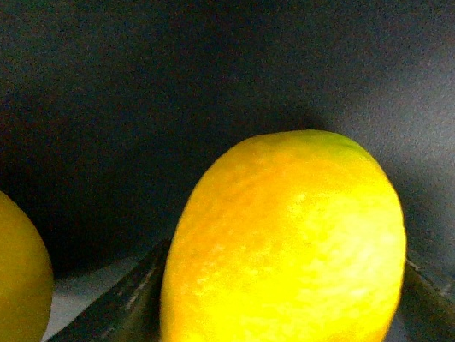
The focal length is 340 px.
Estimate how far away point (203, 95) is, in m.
0.119
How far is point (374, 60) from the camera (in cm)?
10.6
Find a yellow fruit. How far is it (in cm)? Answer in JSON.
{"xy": [282, 282], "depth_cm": 6.6}
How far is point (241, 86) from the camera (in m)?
0.115
